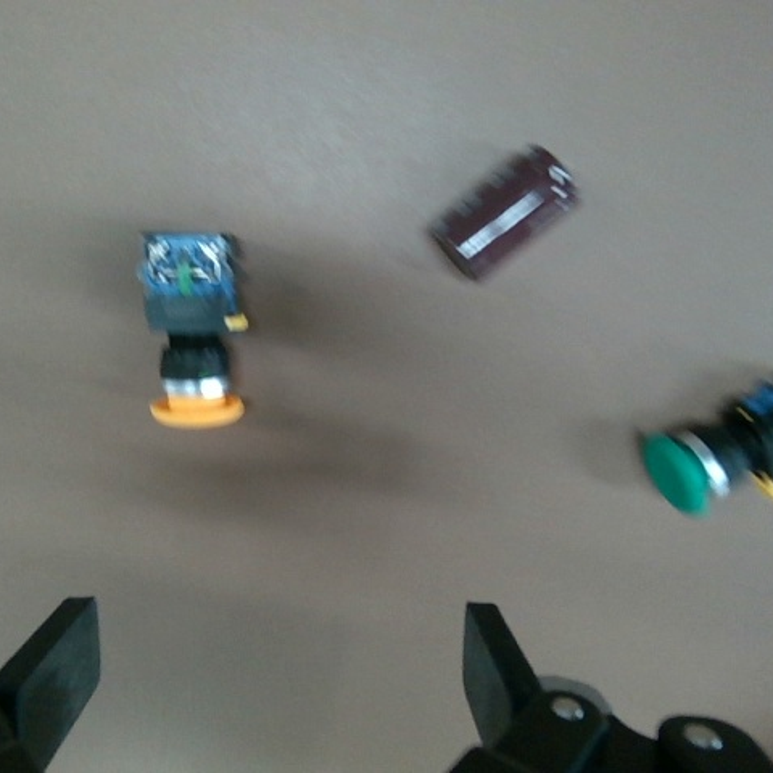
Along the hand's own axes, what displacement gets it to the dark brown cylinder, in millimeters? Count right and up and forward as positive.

80, 117, 90

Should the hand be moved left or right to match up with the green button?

right

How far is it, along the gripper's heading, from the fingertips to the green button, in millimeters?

105

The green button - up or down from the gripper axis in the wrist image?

up

